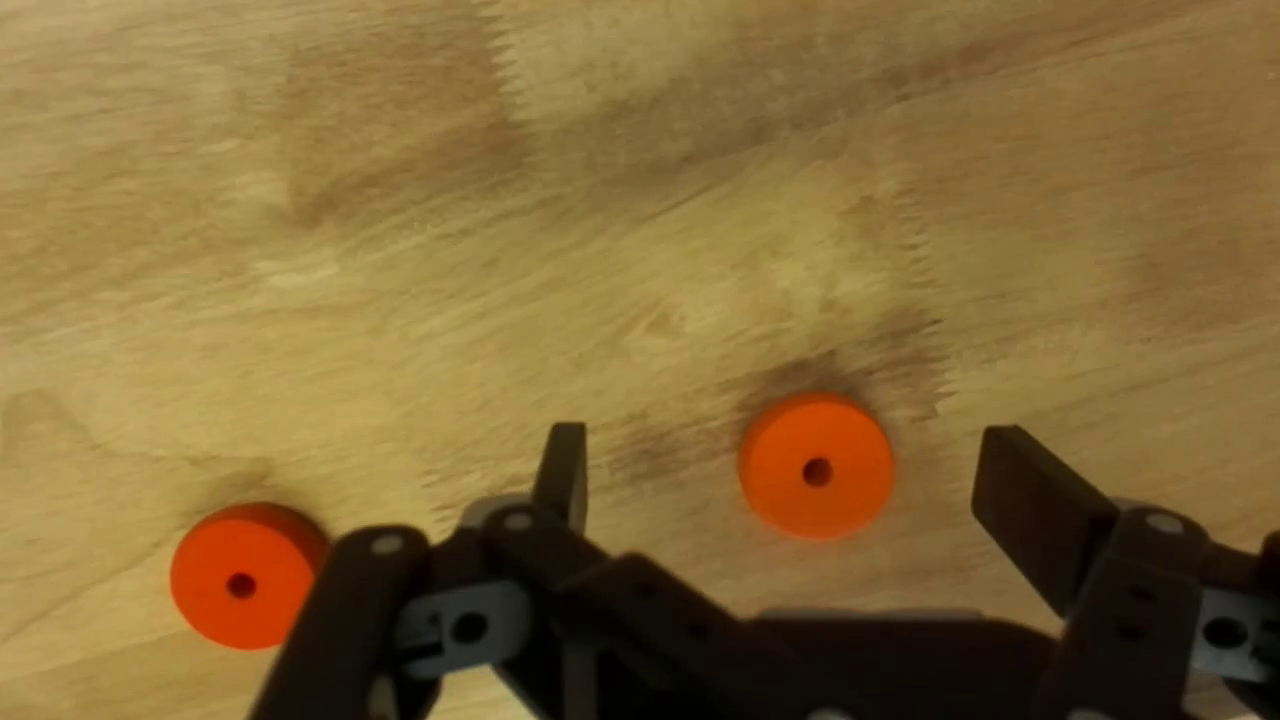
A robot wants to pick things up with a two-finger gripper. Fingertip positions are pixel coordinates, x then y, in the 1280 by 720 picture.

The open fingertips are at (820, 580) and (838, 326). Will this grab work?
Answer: Yes

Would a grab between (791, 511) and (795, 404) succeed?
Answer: No

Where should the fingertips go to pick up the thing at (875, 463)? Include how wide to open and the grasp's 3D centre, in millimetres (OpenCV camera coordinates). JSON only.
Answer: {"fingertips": [[713, 523], [905, 390]], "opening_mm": 58, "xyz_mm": [42, 24, 184]}

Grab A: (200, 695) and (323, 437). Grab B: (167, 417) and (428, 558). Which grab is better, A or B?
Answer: A

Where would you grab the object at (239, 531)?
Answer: [[146, 530], [347, 602]]

